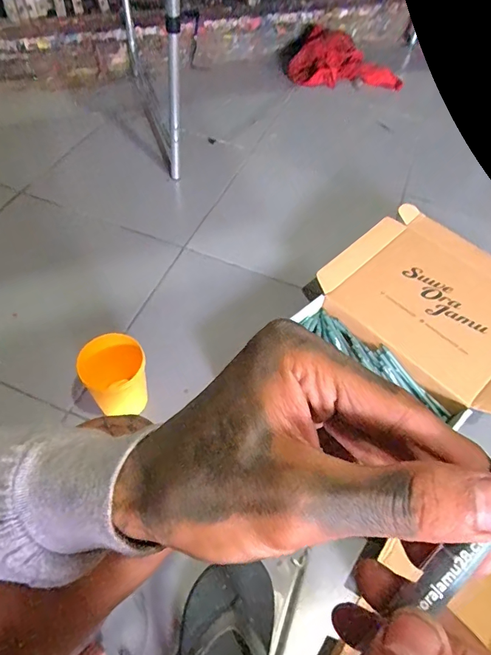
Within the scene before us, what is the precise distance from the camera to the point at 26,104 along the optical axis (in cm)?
124.9

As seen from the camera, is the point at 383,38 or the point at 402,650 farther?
the point at 383,38

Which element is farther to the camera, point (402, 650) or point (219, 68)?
point (219, 68)

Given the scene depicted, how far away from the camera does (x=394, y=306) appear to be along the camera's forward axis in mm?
753

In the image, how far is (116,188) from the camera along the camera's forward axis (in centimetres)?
113.9

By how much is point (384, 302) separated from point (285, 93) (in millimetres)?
864

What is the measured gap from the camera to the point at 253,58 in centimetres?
130.8

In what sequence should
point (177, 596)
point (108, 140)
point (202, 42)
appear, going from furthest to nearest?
1. point (202, 42)
2. point (108, 140)
3. point (177, 596)

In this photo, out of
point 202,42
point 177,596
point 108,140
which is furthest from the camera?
point 202,42

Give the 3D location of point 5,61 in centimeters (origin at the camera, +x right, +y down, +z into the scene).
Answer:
(-63.0, -70.0, 110.8)

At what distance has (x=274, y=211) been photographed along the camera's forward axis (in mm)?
1210

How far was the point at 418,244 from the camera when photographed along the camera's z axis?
2.625 feet

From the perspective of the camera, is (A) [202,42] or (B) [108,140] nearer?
(B) [108,140]

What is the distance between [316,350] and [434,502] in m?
0.06

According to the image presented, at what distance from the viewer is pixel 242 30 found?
1222mm

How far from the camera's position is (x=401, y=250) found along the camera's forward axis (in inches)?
31.12

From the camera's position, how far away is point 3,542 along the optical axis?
6.77 inches

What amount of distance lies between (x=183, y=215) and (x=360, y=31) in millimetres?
864

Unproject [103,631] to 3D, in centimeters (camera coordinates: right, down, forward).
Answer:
(-17.0, 36.2, 50.2)

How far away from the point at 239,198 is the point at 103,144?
0.38 metres

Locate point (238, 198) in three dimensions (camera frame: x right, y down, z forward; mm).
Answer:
(-19, -351, 1154)

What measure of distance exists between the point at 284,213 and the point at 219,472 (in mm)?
1159

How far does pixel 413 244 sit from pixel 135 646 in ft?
2.49
